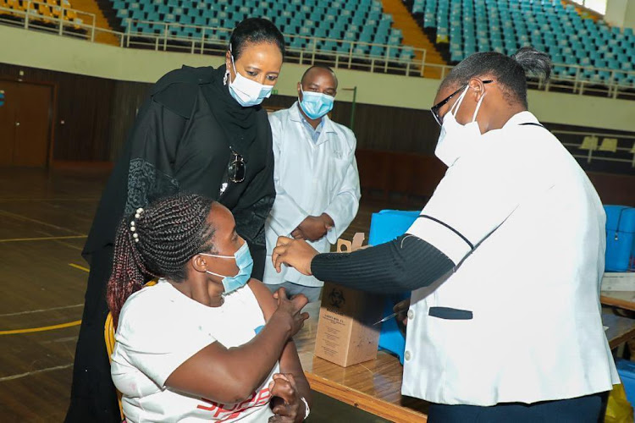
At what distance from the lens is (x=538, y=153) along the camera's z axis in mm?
1412

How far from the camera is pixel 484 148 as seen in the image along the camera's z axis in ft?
4.61

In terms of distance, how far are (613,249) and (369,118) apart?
13.6 m

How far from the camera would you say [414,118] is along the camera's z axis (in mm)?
16703

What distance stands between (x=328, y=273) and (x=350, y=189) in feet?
6.45

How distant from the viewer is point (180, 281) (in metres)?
1.70

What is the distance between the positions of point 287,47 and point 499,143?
15.8 meters

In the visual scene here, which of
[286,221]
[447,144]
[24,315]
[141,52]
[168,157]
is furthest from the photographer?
[141,52]

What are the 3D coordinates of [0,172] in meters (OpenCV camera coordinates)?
(-7.14, -0.89, 14.03)

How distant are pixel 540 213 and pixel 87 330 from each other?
4.95 feet

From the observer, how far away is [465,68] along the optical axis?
159 cm

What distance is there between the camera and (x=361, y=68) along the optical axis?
1723 cm

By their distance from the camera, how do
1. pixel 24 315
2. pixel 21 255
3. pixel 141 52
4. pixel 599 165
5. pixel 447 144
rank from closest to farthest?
pixel 447 144
pixel 24 315
pixel 21 255
pixel 599 165
pixel 141 52

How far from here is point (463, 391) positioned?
147 centimetres

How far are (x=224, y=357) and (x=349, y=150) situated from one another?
7.24 ft

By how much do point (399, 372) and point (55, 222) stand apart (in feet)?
24.6

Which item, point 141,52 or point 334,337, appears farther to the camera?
point 141,52

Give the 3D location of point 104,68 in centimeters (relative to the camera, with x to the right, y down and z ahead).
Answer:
(-570, -384, 1667)

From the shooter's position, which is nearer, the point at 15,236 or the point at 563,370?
the point at 563,370

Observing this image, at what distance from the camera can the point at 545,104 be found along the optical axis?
15430 millimetres

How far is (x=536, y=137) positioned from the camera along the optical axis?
4.70 ft

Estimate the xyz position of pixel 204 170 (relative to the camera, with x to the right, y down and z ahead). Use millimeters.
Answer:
(-390, -142, 2150)

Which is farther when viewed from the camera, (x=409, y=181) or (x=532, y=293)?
(x=409, y=181)
